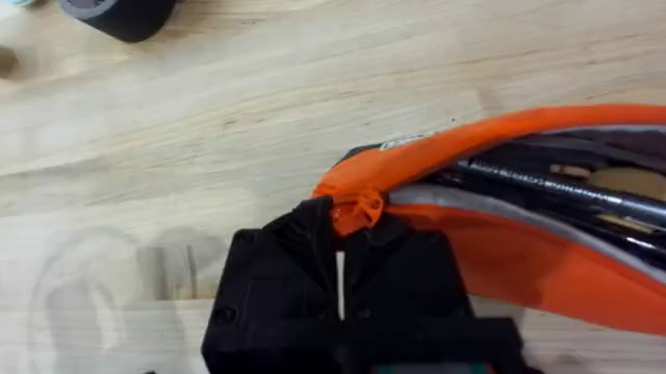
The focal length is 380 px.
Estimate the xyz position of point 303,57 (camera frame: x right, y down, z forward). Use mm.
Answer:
(-27, -99, 304)

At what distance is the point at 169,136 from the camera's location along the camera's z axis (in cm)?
34.3

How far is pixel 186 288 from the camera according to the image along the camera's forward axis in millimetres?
323

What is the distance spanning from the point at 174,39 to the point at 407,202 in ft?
0.94

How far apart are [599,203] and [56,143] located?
468 millimetres

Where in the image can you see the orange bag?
[541,271]

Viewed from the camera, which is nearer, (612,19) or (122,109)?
(612,19)

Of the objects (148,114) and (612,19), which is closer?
(612,19)

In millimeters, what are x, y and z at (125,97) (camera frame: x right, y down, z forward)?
(-203, -81, 364)

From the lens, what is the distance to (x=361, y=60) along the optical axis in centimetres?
28.8

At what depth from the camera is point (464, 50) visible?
0.864ft

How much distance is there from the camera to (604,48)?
0.24 m

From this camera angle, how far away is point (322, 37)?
0.30m

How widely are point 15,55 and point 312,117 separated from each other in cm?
37.4

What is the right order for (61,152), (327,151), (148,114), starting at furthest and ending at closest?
1. (61,152)
2. (148,114)
3. (327,151)

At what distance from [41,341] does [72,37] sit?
1.013ft

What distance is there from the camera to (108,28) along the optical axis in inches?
13.35

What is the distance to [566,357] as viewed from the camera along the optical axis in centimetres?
22.9
